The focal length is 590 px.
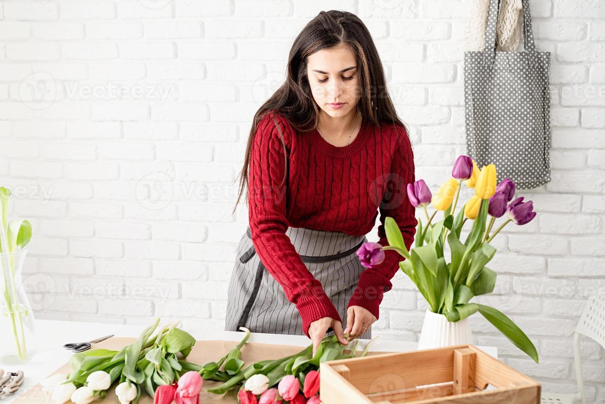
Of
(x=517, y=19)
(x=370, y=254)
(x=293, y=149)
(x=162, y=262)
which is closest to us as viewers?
(x=370, y=254)

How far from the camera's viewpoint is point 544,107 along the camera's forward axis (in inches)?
81.6

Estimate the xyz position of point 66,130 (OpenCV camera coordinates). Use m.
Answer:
(-0.96, -0.29, 2.40)

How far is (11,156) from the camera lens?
8.00 feet

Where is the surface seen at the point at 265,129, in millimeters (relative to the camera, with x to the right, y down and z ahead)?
(-87, -171, 1384)

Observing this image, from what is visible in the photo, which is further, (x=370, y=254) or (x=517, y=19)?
(x=517, y=19)

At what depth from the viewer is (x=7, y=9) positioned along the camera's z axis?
7.68 feet

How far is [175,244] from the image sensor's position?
2.40 m

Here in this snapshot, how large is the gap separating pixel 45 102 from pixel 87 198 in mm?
422

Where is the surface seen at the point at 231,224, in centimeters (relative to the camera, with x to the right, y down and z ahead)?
(-28, 9, 235)

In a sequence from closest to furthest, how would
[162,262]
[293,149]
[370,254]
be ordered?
1. [370,254]
2. [293,149]
3. [162,262]

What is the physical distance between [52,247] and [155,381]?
1648mm

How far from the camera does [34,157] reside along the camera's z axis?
2.43 m

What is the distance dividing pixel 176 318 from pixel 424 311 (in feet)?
3.33

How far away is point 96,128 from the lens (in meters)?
2.38

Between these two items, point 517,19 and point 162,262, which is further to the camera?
point 162,262

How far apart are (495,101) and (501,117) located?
61 millimetres

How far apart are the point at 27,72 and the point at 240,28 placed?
2.94ft

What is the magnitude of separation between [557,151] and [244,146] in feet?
3.82

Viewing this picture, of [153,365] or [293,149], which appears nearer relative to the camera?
[153,365]

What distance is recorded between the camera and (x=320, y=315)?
3.84 ft

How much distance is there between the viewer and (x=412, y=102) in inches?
85.6

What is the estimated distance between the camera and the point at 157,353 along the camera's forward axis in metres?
1.09
